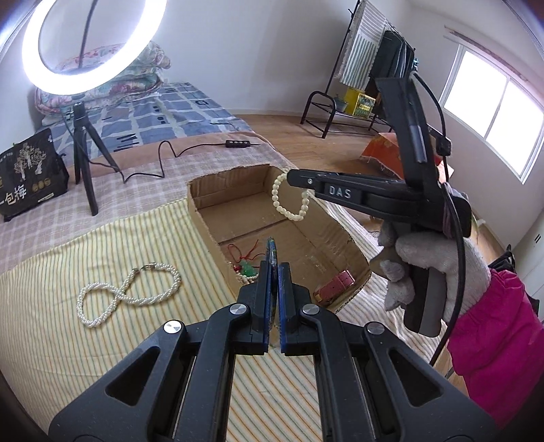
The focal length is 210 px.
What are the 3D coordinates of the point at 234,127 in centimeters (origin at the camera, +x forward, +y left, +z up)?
(68.4, 13.4, 30.7)

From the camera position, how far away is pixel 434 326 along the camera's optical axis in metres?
0.12

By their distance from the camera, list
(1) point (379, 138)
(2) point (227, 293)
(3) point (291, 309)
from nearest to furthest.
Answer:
(3) point (291, 309) < (2) point (227, 293) < (1) point (379, 138)

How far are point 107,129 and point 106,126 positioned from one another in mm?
35

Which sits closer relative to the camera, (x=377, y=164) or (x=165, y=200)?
(x=165, y=200)

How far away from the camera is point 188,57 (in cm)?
110.8

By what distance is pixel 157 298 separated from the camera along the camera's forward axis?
0.21 metres

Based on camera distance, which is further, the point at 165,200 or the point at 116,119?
the point at 116,119

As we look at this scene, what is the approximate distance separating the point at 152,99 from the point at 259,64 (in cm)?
108.2

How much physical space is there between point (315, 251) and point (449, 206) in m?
0.26

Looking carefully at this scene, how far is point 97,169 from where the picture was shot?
1.146ft

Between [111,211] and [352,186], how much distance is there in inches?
14.68

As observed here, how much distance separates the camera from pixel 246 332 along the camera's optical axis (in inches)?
2.67

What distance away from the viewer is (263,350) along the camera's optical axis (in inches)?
2.53

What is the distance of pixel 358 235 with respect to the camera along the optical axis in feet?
1.30

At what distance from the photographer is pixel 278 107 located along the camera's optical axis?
6.219 ft

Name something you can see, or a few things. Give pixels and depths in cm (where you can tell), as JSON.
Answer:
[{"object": "lit ring light", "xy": [85, 44]}, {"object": "tripod", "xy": [80, 154]}, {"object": "black bag", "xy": [27, 176]}, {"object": "red strap", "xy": [334, 283], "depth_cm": 23.6}, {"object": "twisted pearl necklace", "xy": [129, 295]}, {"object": "thin dark bangle", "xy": [272, 250]}]

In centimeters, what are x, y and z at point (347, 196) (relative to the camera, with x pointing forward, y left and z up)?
(12.9, -4.8, 1.2)
